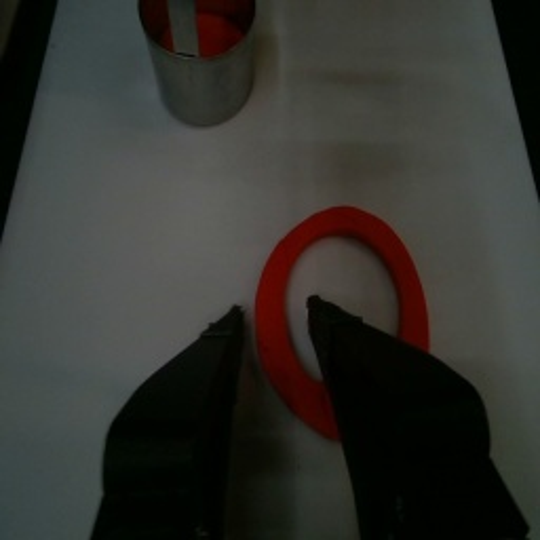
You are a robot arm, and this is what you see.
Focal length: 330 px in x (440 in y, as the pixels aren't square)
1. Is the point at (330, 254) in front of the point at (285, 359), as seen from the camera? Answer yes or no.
no
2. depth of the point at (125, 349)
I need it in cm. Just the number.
15.1
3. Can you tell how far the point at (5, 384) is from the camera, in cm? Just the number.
14.7
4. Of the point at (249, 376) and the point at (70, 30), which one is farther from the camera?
point at (70, 30)
